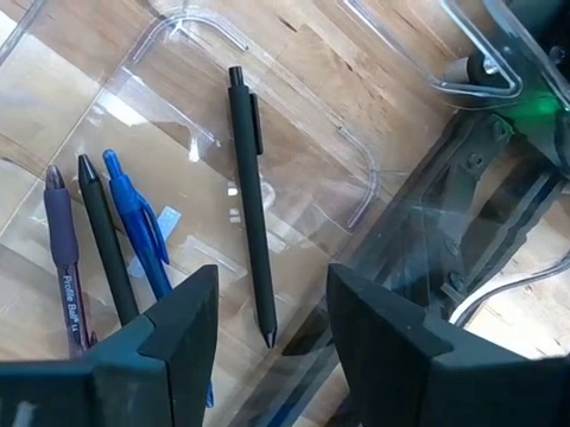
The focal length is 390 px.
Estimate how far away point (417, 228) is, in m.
0.217
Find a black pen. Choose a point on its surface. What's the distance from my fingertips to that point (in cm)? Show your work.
Where the fingertips would meet: pixel (279, 280), depth ≈ 10.9 cm
Black pen: pixel (249, 203), depth ≈ 19.7 cm
Ahead = object depth - fingertip depth = 19.7 - 10.9 = 8.8 cm
Right of the fingertips ≈ -0.6 cm
Down from the fingertips ≈ -2.5 cm
Total distance = √(ahead² + right² + down²) = √(8.8² + (-0.6)² + (-2.5)²) = 9.2 cm
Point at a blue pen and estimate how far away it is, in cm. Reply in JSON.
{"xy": [133, 225], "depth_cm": 18.4}
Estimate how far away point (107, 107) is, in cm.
18.2
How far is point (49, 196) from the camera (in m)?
0.174
